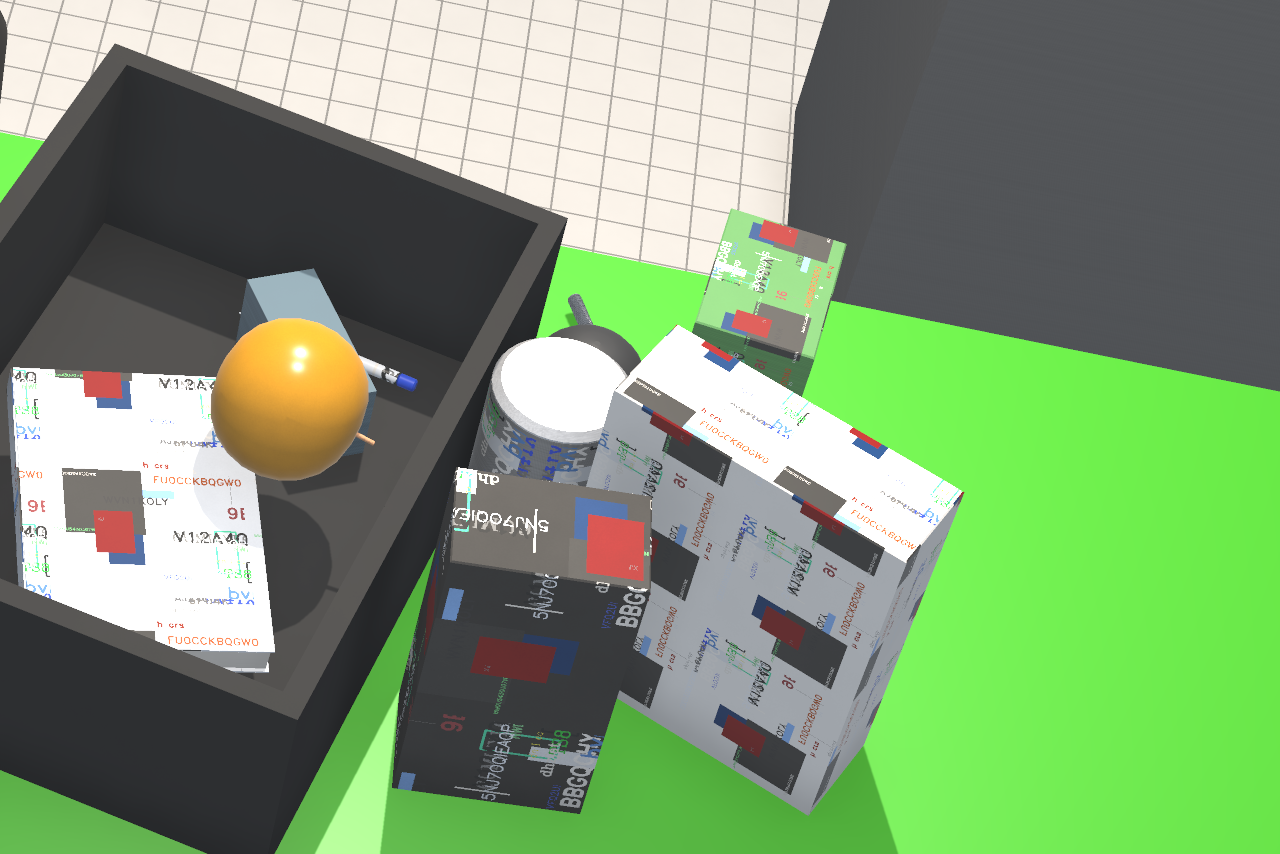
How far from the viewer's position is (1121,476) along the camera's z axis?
6.885ft

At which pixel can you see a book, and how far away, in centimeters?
[139,511], 186.8 centimeters

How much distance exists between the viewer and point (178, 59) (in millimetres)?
3356

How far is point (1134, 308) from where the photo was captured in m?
2.902

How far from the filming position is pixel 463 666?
1774mm

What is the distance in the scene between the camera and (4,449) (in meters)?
1.937

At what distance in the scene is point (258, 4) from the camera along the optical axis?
3.429 metres

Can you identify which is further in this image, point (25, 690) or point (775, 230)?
point (775, 230)

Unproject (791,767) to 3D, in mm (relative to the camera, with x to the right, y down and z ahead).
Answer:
(76, 170, 1869)

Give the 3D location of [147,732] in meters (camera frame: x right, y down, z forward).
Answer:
(-0.230, 0.142, 1.746)

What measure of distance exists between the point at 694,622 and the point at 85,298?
1.334 ft

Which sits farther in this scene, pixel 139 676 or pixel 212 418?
pixel 212 418

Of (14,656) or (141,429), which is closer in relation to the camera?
(14,656)

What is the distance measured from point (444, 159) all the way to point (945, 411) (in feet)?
4.266

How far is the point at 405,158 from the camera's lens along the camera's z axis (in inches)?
77.87

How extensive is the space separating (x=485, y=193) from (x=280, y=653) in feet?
0.892

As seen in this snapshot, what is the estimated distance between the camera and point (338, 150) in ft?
6.481

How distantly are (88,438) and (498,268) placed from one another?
245mm
